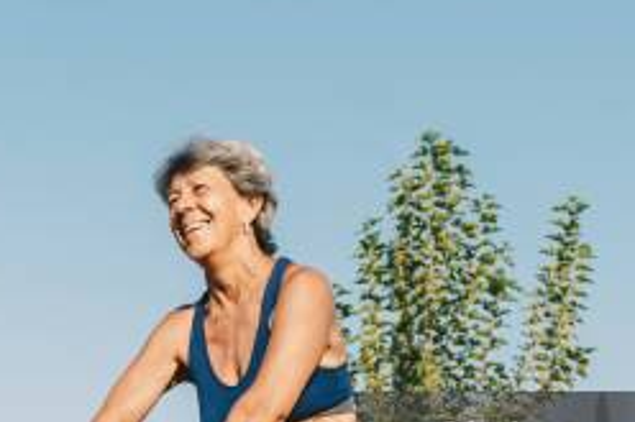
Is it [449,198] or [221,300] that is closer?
[221,300]

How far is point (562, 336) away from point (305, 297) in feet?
29.2

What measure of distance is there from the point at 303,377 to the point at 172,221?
0.72 m

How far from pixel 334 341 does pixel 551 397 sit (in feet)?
28.5

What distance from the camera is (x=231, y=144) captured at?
4.83m

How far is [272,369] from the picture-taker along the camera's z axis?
4.42 m

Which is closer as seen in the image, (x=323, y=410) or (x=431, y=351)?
(x=323, y=410)

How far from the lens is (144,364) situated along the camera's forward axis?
4883 millimetres

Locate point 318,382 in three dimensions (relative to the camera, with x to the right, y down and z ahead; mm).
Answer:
(4, 527, 4630)

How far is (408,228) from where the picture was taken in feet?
43.4

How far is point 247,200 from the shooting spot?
4.83m

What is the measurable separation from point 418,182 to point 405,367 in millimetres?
1608

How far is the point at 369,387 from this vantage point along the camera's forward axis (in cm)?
1307

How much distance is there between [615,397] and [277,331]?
9.20 metres

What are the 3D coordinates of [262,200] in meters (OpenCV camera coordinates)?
(-0.18, -0.03, 4.87)

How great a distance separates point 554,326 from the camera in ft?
43.2

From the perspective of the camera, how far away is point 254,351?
4.59 meters

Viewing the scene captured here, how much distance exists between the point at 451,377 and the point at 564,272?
1357 millimetres

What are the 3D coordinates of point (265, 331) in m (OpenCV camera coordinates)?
(-0.16, 0.37, 4.59)

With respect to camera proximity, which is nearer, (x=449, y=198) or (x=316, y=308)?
(x=316, y=308)

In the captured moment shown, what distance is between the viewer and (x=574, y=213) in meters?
13.3
